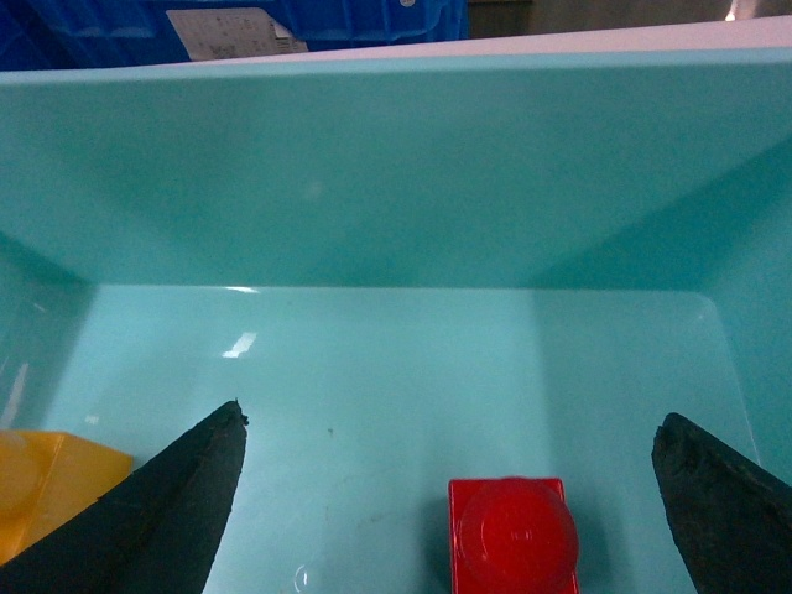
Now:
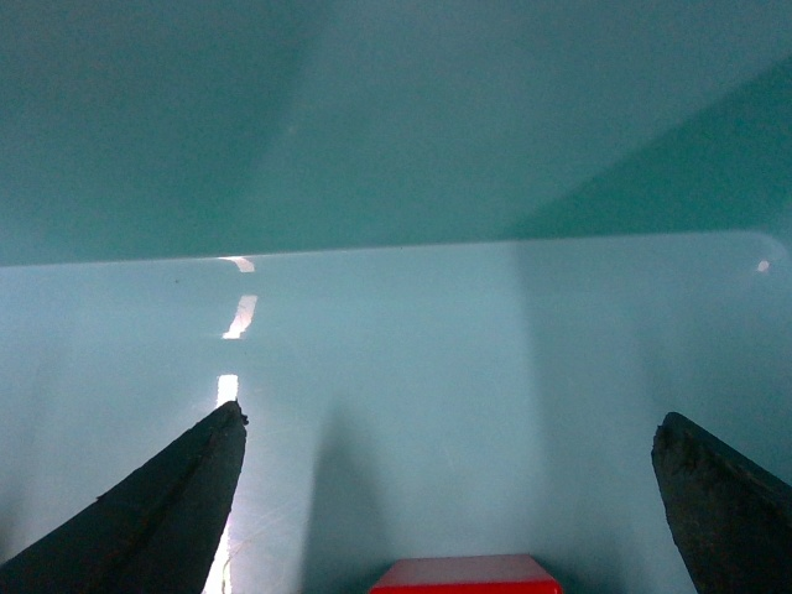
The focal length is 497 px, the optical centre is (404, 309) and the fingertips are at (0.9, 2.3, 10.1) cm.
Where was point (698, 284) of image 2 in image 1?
[656, 326]
